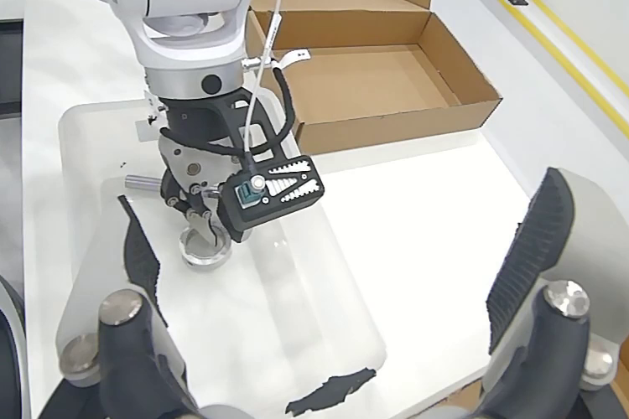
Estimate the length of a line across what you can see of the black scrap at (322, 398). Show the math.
Real size ≈ 6.1 cm
Opposite edges: (294, 416), (370, 368)
Size in pixels = √((370 - 294)² + (416 - 368)²) = 90 px
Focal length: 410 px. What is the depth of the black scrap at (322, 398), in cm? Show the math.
Depth = focal length × real size / size in pixels = 410 × 6.1 / 90 = 27.8 cm
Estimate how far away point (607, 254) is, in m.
0.08
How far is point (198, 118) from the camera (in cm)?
30.8
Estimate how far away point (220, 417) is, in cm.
6.1
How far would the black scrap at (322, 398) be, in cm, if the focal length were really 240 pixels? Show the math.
Depth = focal length × real size / size in pixels = 240 × 6.1 / 90 = 16.3 cm
